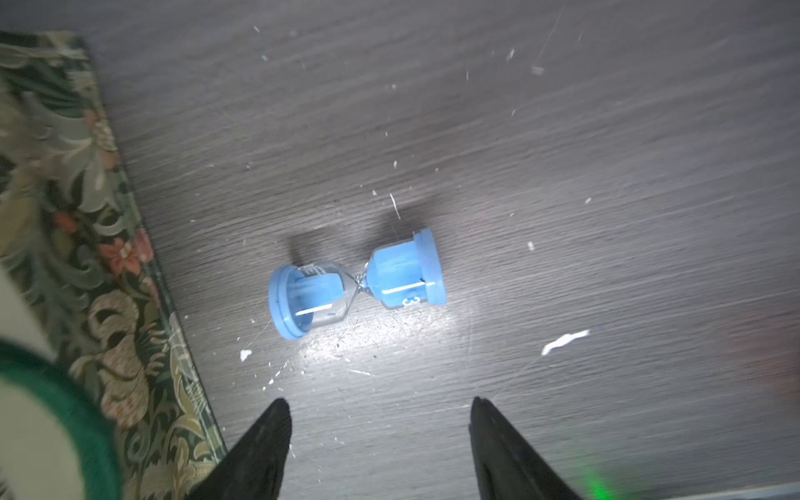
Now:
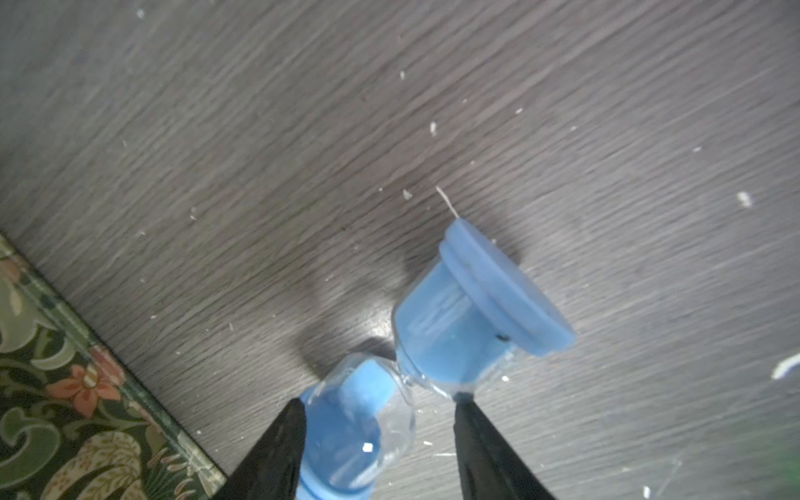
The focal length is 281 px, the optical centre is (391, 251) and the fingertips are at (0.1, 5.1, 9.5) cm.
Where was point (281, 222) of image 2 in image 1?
[300, 186]
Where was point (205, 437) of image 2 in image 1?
[190, 321]
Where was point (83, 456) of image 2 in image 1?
[112, 297]
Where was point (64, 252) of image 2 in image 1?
[151, 161]
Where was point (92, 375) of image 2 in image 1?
[126, 249]
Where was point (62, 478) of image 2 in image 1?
[101, 301]
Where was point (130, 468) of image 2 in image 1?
[130, 324]
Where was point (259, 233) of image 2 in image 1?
[284, 188]
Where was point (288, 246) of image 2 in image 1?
[299, 201]
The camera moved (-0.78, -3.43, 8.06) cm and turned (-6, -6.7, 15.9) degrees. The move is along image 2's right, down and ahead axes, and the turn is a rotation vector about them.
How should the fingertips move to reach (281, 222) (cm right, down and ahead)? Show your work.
In image 1: (300, 186)
Lens distortion: small, but non-square pixels can throw off triangulation
Depth ≈ 10.9 cm
Right of the camera = (x - centre x) * depth / focal length = (281 - 391) * 10.9 / 281 = -4.3 cm
Down from the camera = (y - centre y) * depth / focal length = (222 - 251) * 10.9 / 281 = -1.1 cm
From the fingertips = (right, down, depth) - fingertips = (-4.3, -1.1, 10.9) - (0.1, 5.1, 9.5) = (-4.4, -6.2, 1.4) cm
Between the fingers? no
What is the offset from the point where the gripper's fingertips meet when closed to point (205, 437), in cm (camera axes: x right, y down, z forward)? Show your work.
In image 1: (190, 321)
Lens distortion: small
Without the rotation = (190, 321) rotated by (6, 6.7, -15.9) degrees = (260, 330)
Parallax in y = 330 - 437 = -107 px
Pixels from centre = 330 - 251 = 79 px
Depth = (focal length * move down - pixels from centre * move ahead) / parallax = (281 * (-3.43) - 79 * 8.06) / (-107) = (-963.83 - 636.74) / (-107) = -1600.57 / (-107) = 15.0 cm
Right of the camera ≈ -9.9 cm
Down from the camera ≈ 9.3 cm
From the fingertips = (right, down, depth) - fingertips = (-9.9, 9.3, 15.0) - (0.1, 5.1, 9.5) = (-10.0, 4.2, 5.5) cm
Between the fingers? no
